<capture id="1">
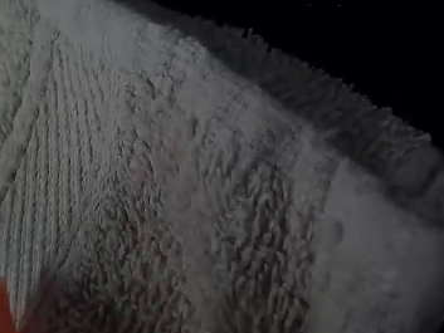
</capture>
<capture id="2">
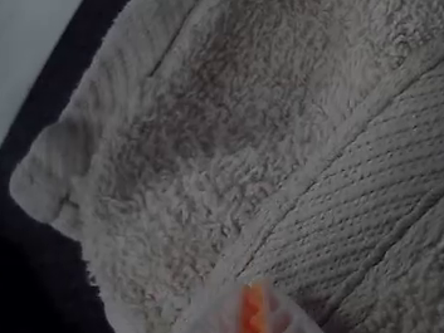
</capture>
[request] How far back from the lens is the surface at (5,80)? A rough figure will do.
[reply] 51 centimetres
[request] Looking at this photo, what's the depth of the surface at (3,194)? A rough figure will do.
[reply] 39 centimetres
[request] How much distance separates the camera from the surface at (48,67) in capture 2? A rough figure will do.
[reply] 39 centimetres
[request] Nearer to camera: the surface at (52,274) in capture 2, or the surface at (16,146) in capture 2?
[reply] the surface at (52,274) in capture 2
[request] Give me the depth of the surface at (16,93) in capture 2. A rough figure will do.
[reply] 48 centimetres
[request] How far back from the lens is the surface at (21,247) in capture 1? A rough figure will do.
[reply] 15 centimetres
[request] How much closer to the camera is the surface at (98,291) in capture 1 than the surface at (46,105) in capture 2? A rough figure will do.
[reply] 24 centimetres
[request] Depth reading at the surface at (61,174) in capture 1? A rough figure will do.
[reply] 14 centimetres
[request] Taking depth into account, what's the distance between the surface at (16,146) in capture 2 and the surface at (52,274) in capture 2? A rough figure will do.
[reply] 11 centimetres
